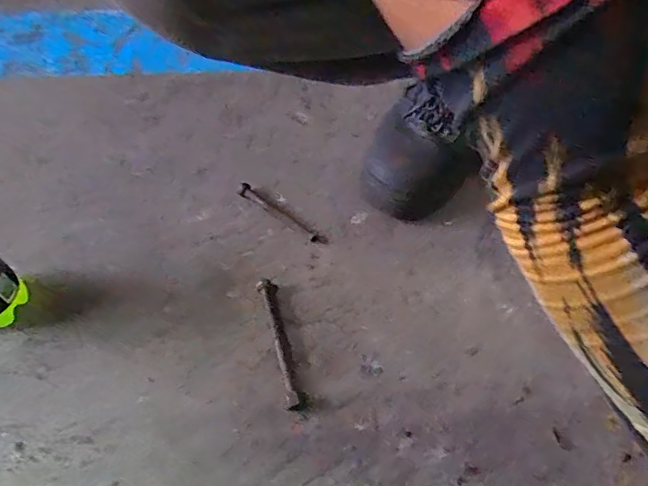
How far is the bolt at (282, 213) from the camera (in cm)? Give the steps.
Edges: (239, 187), (326, 242)
Actual size ≈ 10.5 cm
Size in the image = √((326 - 239)² + (242 - 187)²) = 103 px
Focal length ≈ 520 px
Distance = focal length · actual size / size in the image = 520 · 10.5 / 103 = 53.0 cm
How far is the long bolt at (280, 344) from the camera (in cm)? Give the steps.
Edges: (264, 278), (298, 410)
Actual size ≈ 12.0 cm
Size in the image = √((298 - 264)² + (410 - 278)²) = 136 px
Distance = focal length · actual size / size in the image = 520 · 12.0 / 136 = 45.9 cm
